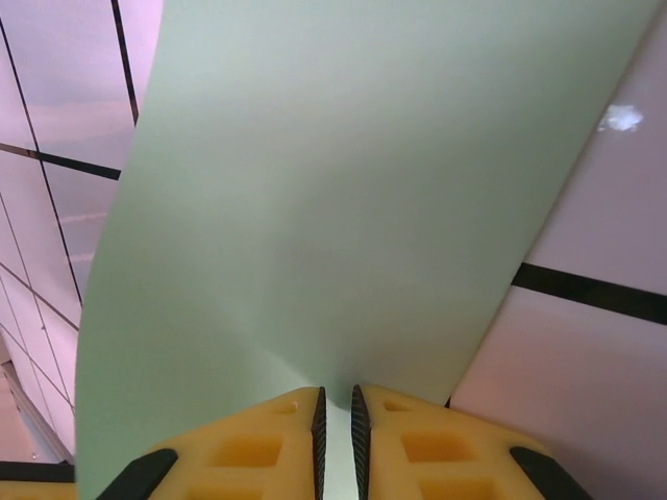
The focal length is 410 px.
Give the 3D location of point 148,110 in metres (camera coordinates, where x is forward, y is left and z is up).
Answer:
(0.114, 0.051, 0.040)

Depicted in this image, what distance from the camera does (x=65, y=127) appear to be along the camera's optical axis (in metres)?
0.158

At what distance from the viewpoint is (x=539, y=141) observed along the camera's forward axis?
5.4 centimetres

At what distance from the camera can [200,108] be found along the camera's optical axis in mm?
99

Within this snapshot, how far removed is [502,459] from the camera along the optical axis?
60mm

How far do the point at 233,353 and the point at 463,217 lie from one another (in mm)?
79

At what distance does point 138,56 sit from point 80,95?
45 mm

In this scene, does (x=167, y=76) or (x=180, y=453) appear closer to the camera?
(x=180, y=453)

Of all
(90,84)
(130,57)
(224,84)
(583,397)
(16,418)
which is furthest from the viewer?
(16,418)

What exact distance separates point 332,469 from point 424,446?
0.041 meters

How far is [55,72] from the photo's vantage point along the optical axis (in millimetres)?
148

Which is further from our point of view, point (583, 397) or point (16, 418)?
point (16, 418)

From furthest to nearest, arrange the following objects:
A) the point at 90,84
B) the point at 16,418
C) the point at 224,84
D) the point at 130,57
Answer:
the point at 16,418 > the point at 90,84 > the point at 130,57 > the point at 224,84

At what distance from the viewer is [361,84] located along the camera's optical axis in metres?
0.069

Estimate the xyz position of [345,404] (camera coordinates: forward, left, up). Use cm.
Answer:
(9.3, -0.3, -3.4)

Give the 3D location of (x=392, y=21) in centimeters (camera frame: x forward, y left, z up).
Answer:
(6.2, -0.9, 3.5)

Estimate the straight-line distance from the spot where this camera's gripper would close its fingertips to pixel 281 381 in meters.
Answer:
0.022

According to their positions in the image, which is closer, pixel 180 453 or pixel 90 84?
pixel 180 453

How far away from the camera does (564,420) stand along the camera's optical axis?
6.4 cm

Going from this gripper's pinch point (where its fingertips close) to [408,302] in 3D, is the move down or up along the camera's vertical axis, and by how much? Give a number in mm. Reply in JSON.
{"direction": "up", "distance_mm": 26}

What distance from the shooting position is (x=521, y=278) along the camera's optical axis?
0.062 metres

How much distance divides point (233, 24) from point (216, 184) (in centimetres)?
3.6

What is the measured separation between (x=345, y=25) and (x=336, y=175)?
0.025m

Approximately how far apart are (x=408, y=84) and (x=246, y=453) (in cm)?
6.7

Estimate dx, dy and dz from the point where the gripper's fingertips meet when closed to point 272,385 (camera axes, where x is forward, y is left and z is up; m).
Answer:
(0.018, 0.018, -0.001)

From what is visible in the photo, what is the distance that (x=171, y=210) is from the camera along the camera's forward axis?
0.390 feet

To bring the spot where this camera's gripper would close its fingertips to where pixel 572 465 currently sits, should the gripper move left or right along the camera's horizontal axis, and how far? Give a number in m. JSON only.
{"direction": "right", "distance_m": 0.036}
